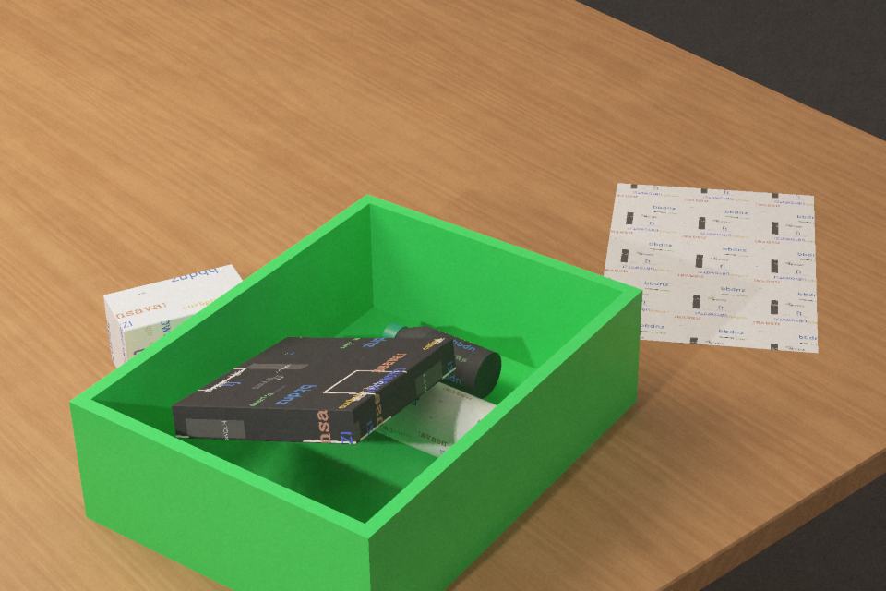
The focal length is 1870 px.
From the viewpoint of this photo, the box seen at <316, 390> is 4.9 ft away.
Looking through the camera, the point at <363, 255> is about 5.8 ft away.
The point at <755, 420> lies at roughly 5.5 ft from the camera.
The point at <583, 266> lies at roughly 6.2 ft from the camera.
